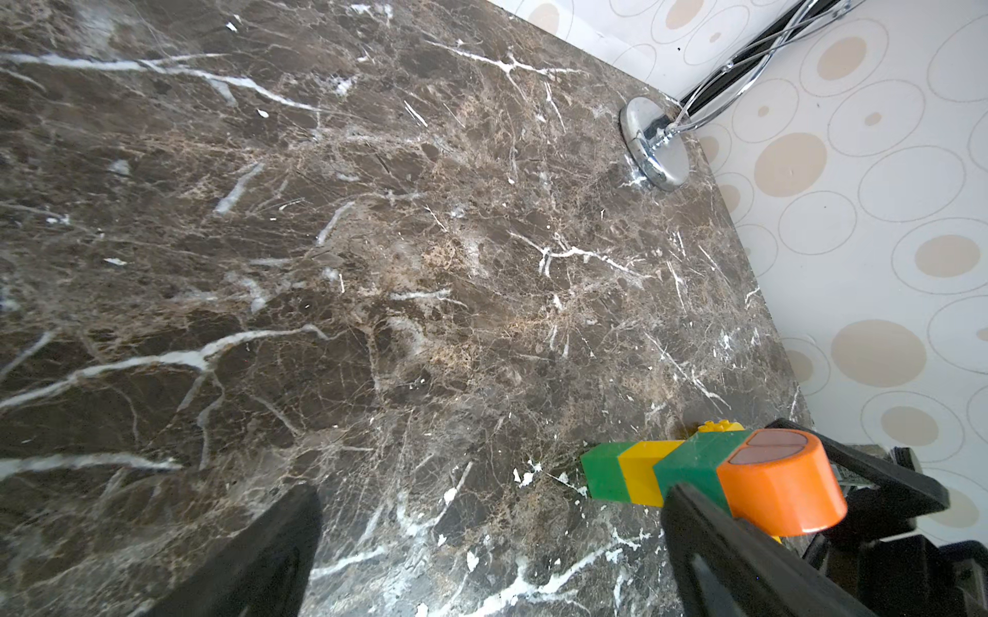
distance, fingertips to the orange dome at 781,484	6.5in
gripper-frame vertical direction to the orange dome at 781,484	down
